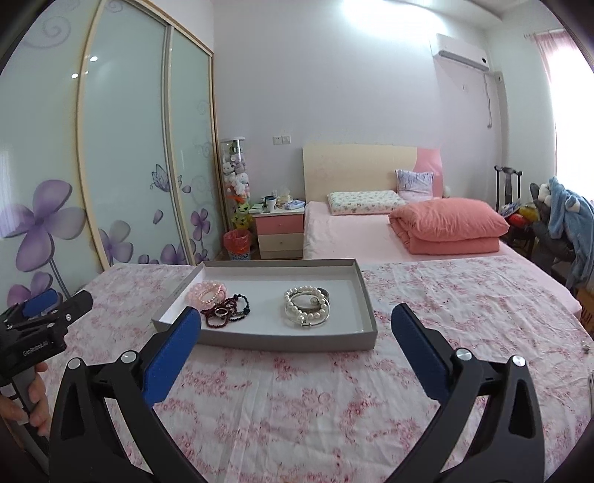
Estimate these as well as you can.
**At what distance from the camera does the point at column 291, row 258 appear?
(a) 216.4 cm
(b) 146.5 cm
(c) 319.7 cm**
(a)

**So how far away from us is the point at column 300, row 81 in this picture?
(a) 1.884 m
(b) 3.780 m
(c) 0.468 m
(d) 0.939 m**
(a)

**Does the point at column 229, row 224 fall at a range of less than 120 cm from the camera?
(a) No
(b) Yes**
(a)

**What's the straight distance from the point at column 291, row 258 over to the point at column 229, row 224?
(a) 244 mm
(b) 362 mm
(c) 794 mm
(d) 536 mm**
(c)

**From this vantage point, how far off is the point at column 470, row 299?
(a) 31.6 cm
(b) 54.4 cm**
(a)

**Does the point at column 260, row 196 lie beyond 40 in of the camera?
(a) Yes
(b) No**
(a)

